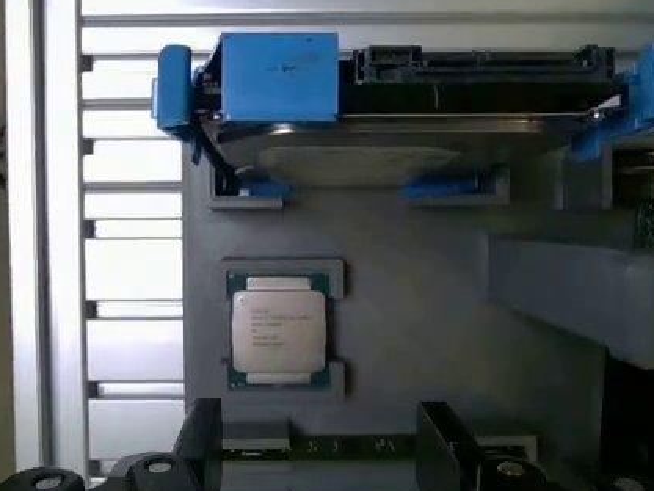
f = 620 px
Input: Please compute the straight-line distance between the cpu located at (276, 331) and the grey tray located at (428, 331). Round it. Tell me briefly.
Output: Just about 0.07 metres.
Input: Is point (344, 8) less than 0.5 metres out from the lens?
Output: Yes.
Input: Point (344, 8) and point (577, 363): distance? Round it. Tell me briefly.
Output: Estimated: 0.20 metres.
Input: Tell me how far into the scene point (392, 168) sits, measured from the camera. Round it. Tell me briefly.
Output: The camera is 0.22 metres from point (392, 168).
